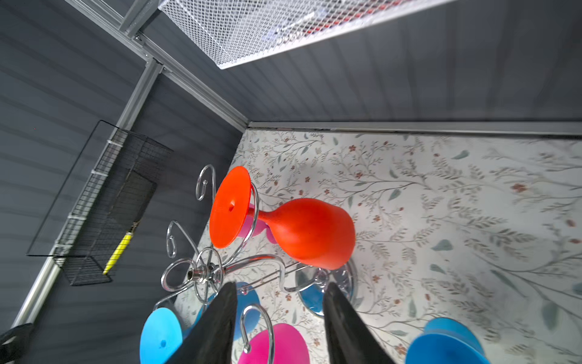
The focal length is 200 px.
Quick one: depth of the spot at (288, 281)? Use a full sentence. The spot at (288, 281) is at a depth of 52.6cm.
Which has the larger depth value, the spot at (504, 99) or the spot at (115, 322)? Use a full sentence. Of the spot at (504, 99) and the spot at (115, 322), the more distant from the viewpoint is the spot at (115, 322).
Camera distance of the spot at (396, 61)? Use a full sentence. The image puts the spot at (396, 61) at a depth of 36.0cm.
